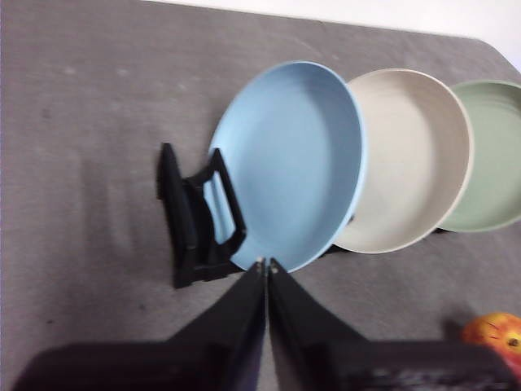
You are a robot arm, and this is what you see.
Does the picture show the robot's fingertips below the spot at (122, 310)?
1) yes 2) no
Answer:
2
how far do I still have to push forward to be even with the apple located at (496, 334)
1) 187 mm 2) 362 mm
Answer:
1
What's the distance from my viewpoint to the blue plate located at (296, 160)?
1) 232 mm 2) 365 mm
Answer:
2
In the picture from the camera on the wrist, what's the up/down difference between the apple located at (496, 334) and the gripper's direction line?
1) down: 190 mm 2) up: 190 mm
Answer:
1
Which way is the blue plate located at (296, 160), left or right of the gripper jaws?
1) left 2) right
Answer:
2
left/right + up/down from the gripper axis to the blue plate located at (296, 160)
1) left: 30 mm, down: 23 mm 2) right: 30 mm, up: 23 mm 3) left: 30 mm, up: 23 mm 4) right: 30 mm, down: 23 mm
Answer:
4
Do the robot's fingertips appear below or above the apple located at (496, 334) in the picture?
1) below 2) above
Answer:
2
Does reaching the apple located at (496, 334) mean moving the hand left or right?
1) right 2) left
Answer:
1
